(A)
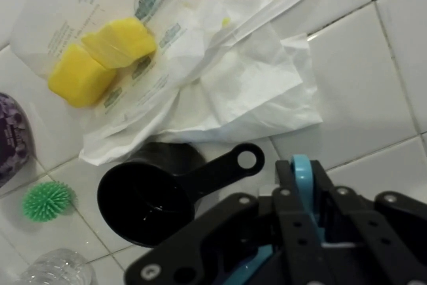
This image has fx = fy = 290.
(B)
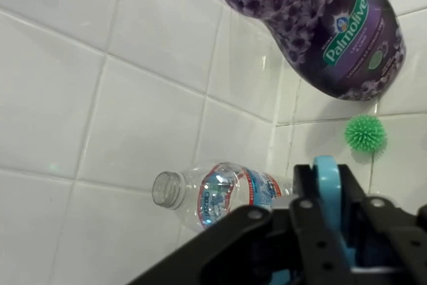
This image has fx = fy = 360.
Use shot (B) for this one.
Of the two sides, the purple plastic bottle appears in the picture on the right.
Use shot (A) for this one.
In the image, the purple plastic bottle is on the left.
